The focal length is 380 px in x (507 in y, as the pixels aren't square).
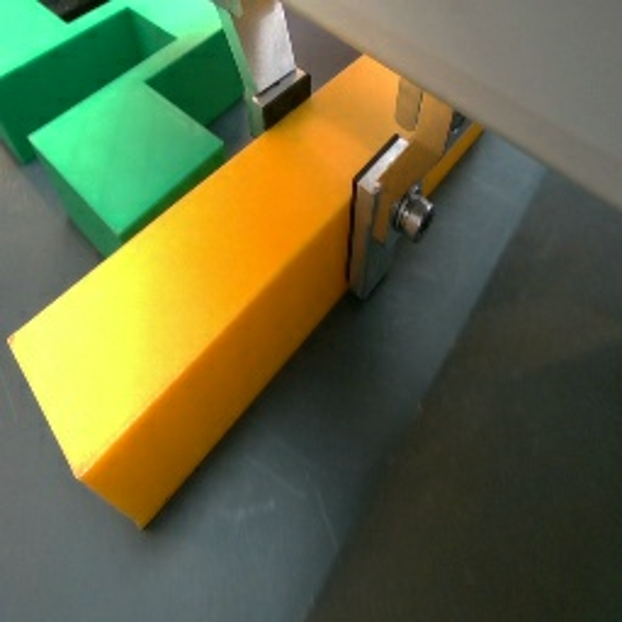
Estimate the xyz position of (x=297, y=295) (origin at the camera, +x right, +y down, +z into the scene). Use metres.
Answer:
(-0.002, -0.003, 0.112)

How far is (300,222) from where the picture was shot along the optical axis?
10.7cm

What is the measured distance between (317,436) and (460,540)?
0.168 ft

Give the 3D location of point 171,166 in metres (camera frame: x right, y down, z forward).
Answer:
(-0.046, -0.038, 0.132)

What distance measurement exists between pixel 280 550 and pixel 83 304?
7.1cm

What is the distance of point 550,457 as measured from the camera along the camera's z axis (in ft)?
0.249

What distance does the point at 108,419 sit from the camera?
0.265ft

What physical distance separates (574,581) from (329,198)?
0.085 meters

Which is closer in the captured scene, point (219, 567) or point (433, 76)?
point (433, 76)

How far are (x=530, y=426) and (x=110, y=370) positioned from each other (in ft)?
0.312

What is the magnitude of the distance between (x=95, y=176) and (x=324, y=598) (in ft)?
0.403

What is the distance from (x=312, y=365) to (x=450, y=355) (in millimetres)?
45

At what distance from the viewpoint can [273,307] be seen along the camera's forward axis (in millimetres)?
104

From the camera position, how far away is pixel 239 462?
0.381 ft

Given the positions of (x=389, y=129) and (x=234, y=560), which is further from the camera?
(x=389, y=129)

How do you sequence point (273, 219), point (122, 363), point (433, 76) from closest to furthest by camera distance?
point (433, 76) < point (122, 363) < point (273, 219)

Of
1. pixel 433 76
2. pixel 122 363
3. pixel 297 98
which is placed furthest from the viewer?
pixel 297 98

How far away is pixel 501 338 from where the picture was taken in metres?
0.109

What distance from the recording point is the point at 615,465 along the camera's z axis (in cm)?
6.7

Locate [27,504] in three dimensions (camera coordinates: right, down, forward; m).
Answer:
(-0.082, 0.043, 0.112)

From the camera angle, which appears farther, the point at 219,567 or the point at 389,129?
the point at 389,129

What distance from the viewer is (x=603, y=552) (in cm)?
6.0

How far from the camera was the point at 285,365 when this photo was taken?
13.1 cm
